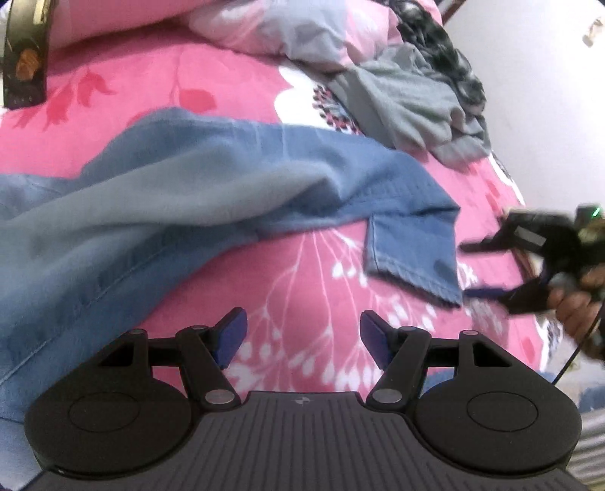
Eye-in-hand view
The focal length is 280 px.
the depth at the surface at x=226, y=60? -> Roughly 311 mm from the viewpoint.
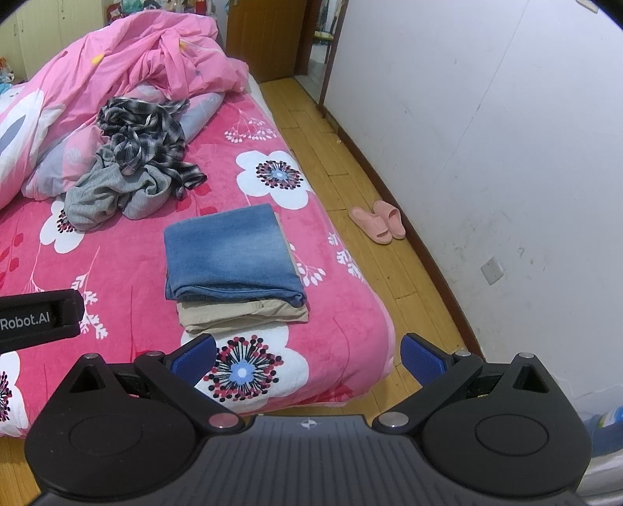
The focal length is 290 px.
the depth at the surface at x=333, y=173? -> Roughly 1452 mm from the viewpoint.
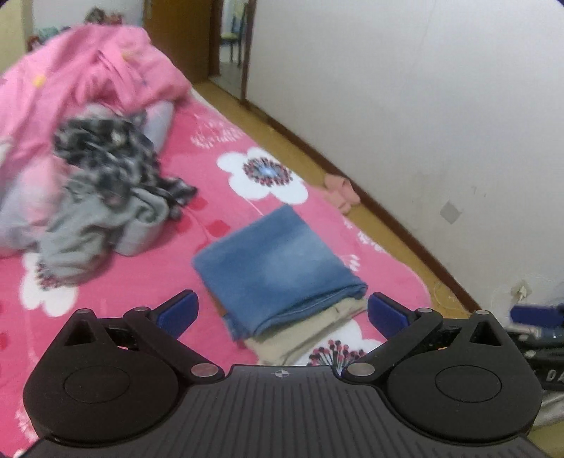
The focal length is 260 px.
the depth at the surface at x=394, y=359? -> Roughly 64 mm from the viewpoint.
